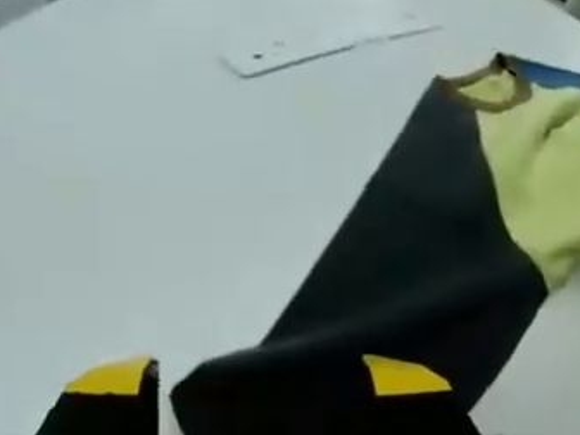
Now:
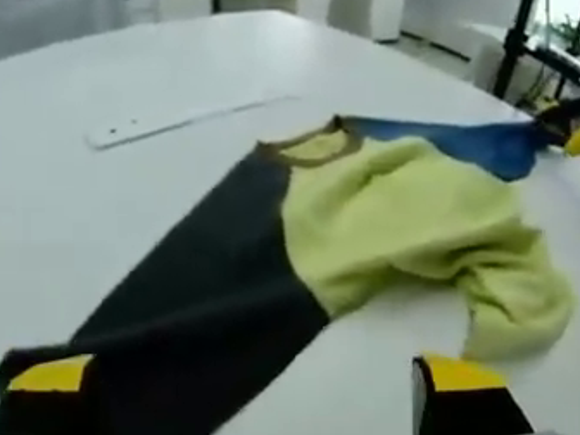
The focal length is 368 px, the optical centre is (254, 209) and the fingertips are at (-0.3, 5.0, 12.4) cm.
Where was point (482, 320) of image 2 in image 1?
out of view
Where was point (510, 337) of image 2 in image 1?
out of view
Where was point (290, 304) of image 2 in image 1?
[518, 280]
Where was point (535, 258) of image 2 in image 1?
out of view
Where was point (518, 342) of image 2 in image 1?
out of view
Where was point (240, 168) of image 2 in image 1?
[423, 106]
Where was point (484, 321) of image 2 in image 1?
out of view
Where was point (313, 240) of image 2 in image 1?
[522, 200]
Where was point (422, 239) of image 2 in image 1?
out of view
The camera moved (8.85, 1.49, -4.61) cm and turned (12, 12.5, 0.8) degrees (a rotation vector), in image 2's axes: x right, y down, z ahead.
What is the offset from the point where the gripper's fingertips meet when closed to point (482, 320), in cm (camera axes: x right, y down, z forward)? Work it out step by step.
Match in image 1: out of view, so can't triangulate
Depth ≈ 20.1 cm
Right of the camera ≈ 15.1 cm
Down from the camera ≈ 7.3 cm
From the fingertips = (right, down, depth) - fingertips = (15.1, 7.3, 20.1) - (-0.3, 5.0, 12.4) = (15.4, 2.3, 7.7) cm
Would closing now pinch that exact spot? no
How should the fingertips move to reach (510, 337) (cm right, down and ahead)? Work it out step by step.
Match in image 1: out of view, so can't triangulate
Depth ≈ 19.2 cm
Right of the camera ≈ 17.2 cm
Down from the camera ≈ 8.6 cm
From the fingertips = (right, down, depth) - fingertips = (17.2, 8.6, 19.2) - (-0.3, 5.0, 12.4) = (17.5, 3.6, 6.8) cm
Would closing now pinch that exact spot? no
